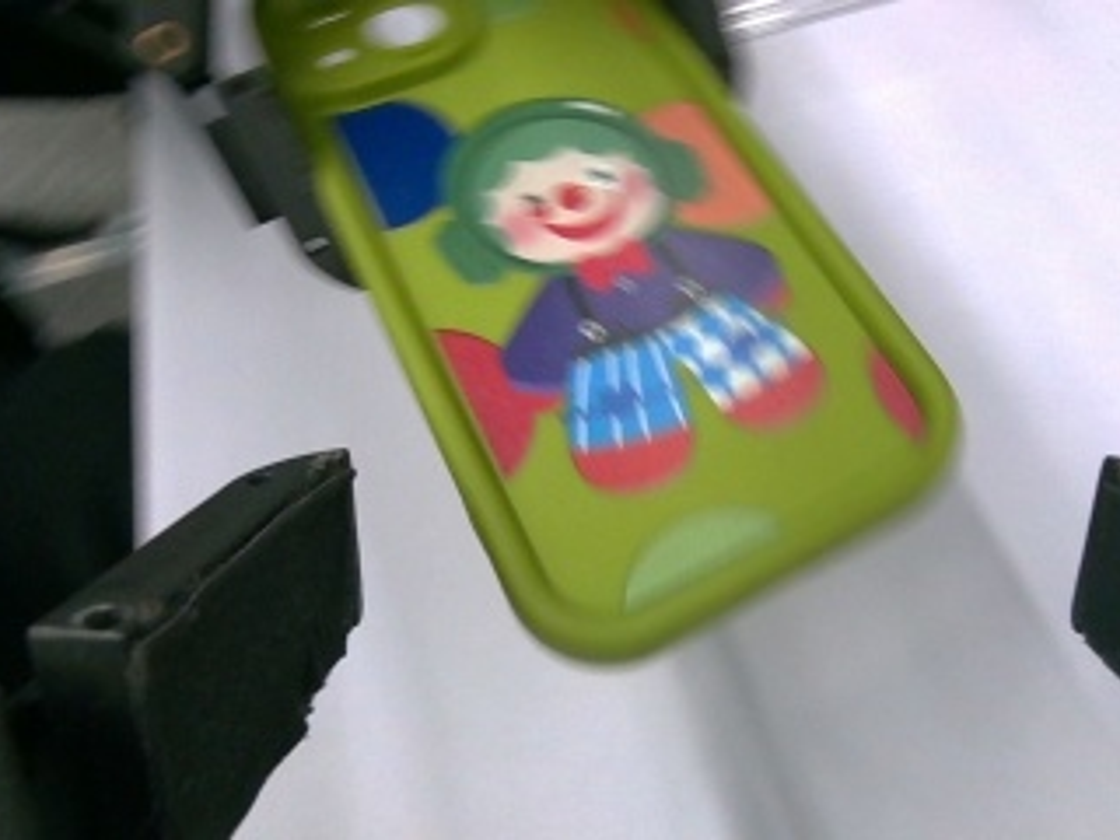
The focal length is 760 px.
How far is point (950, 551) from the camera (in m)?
0.203
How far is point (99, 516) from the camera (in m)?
0.285
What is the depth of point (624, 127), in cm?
13.9
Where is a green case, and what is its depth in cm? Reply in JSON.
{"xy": [687, 400], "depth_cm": 11.6}
